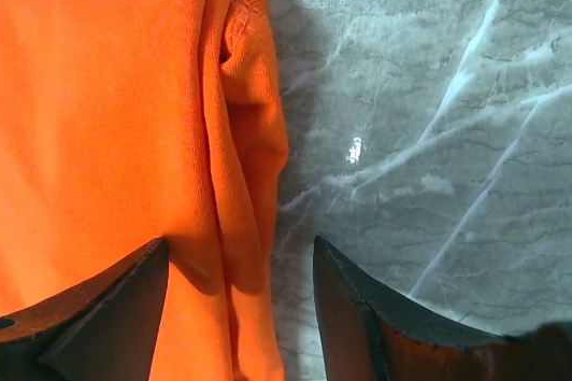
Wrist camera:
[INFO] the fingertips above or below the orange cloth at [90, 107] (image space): below
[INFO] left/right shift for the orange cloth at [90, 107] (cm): 4.7 to the left
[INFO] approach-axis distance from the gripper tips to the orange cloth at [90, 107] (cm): 2.7
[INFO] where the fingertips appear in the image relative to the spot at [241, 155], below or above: below
